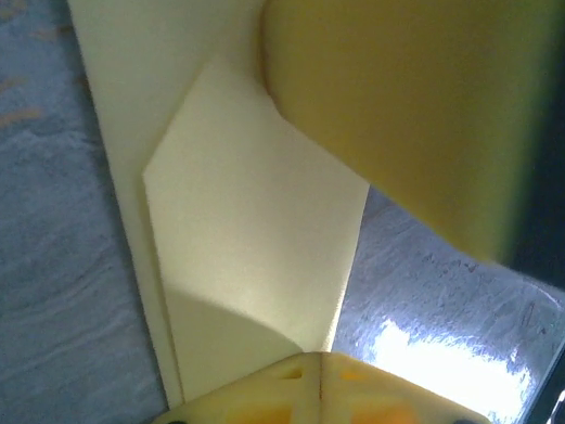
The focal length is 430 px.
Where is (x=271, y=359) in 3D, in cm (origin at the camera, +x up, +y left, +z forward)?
(-2.9, 0.2, 8.3)

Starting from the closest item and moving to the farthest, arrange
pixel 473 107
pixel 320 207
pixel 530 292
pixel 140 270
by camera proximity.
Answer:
pixel 473 107
pixel 140 270
pixel 320 207
pixel 530 292

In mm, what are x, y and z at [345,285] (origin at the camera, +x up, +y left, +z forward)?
(-17, -14, 96)

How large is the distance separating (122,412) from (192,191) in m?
0.035

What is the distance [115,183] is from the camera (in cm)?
5.8

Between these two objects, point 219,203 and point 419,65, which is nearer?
point 419,65

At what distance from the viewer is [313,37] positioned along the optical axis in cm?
5.1

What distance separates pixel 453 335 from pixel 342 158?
119 mm

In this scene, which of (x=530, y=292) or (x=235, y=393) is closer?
(x=235, y=393)

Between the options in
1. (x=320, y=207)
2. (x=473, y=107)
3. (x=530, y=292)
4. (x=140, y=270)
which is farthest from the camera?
(x=530, y=292)

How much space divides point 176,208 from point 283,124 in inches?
0.90

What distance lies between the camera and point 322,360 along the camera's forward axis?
84 mm

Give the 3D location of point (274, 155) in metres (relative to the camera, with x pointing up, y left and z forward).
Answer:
(0.010, 0.001, 0.072)

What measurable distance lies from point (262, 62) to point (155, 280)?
3.7 centimetres

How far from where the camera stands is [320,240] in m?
0.086

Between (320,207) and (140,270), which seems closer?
(140,270)

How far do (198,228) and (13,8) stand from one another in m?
0.035

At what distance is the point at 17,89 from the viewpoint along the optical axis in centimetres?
4.9

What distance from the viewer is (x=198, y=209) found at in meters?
0.066

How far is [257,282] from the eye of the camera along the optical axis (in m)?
0.076

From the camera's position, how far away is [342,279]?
0.308ft

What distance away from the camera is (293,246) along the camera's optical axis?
0.081m
